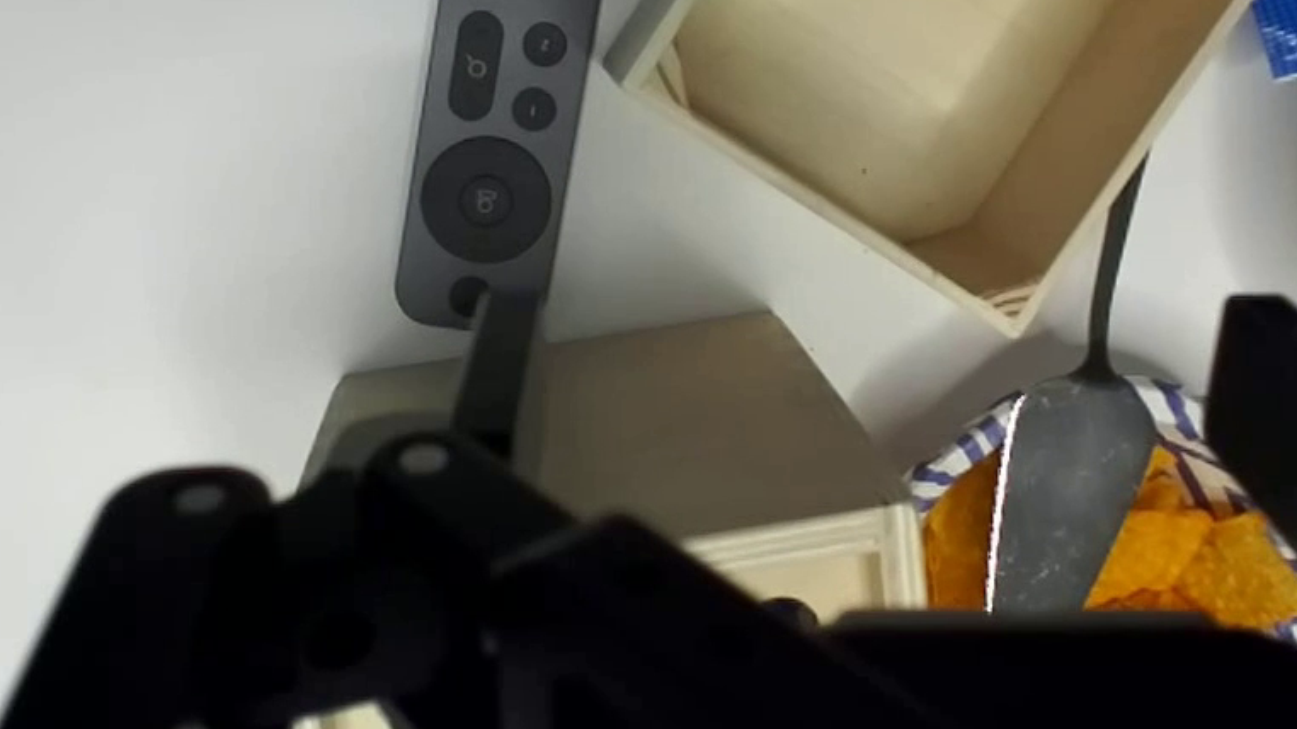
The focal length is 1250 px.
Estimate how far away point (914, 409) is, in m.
0.41
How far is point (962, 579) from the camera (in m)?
0.39
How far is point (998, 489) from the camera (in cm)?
38.1
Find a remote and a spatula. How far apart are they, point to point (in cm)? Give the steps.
Remote: pixel (511, 70), depth ≈ 37.0 cm
Spatula: pixel (1069, 479), depth ≈ 38.0 cm
Difference in the image plane ≈ 20.9 cm
Depth difference = 38.0 − 37.0 = 1.0 cm
Total distance = √(difference in the image plane² + depth difference²) = √(20.9² + 1.0²) = 20.9 cm
